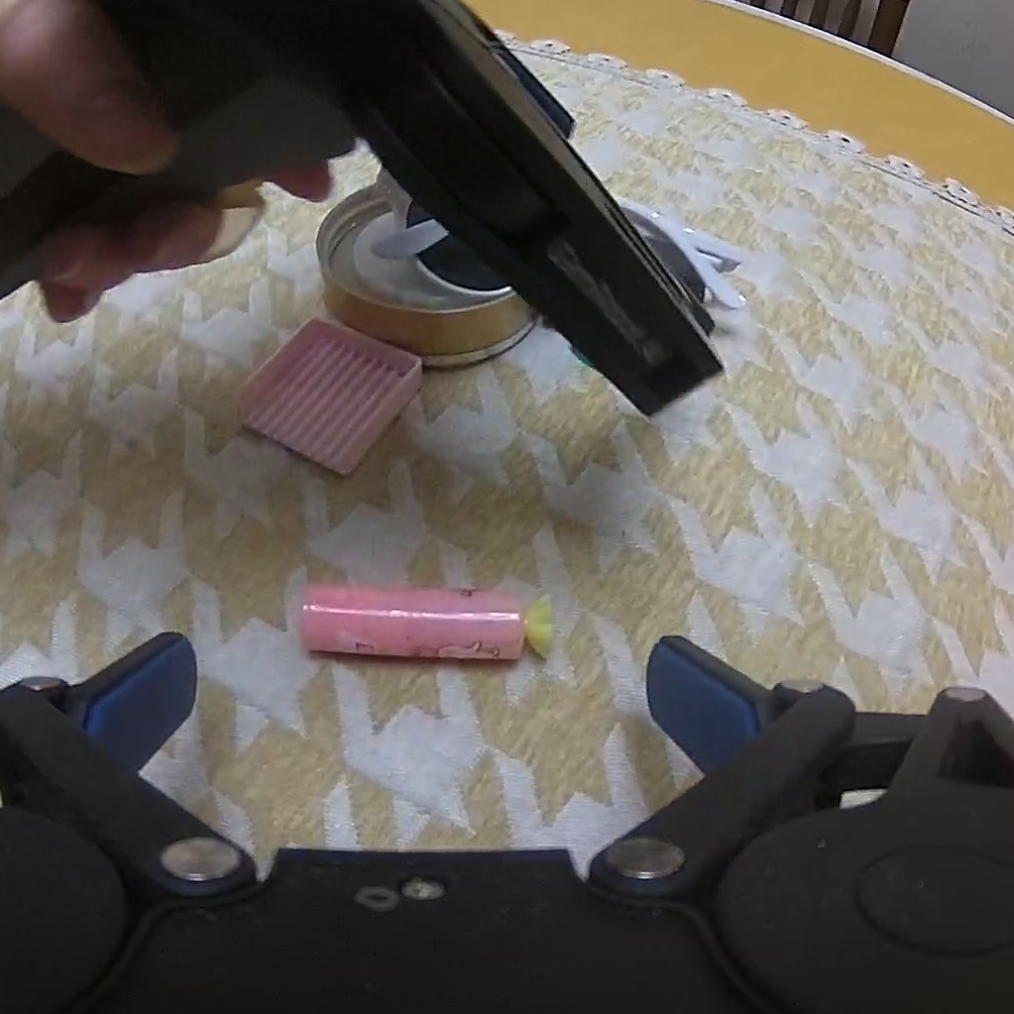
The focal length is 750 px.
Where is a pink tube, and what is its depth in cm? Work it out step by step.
Pixel: (412, 633)
Endpoints: (298, 619), (552, 628)
Size in pixels = sqrt((552 - 298)**2 + (628 - 619)**2) = 254 px
Physical size ~ 6.1 cm
Depth = focal length * physical size / size in pixels = 750 * 6.1 / 254 = 18.0 cm
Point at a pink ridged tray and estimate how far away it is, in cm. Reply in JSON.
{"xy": [333, 393], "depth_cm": 22.3}
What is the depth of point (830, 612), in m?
0.183
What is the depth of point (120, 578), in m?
0.195
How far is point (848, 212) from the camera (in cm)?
29.1
